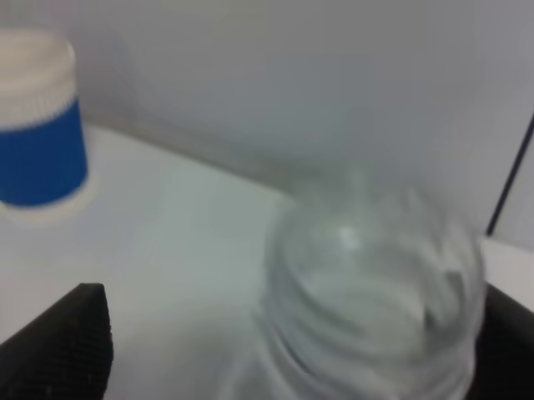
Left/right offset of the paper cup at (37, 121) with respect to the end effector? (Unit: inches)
left: 4.9

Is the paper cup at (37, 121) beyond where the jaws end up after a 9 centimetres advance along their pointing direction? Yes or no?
yes

